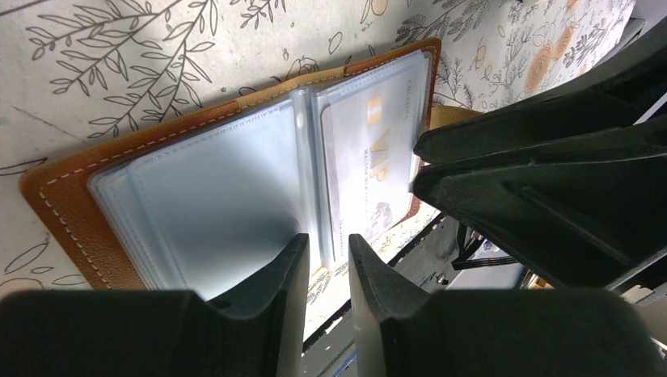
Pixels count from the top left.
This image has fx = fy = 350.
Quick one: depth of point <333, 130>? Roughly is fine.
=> ~13cm.
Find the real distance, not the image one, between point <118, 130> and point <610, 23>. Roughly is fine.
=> ~46cm.
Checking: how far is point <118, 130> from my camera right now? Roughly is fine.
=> ~9cm.
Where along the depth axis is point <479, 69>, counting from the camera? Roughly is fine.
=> ~21cm.
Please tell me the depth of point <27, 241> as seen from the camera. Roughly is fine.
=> ~9cm.
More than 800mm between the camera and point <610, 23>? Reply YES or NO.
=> NO.
